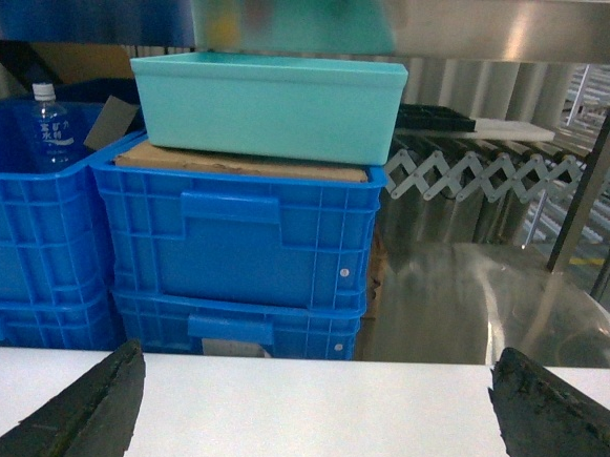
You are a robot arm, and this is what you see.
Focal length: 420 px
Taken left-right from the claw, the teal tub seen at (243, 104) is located 0.06 meters to the left.
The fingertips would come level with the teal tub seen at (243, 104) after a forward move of 0.43 meters.
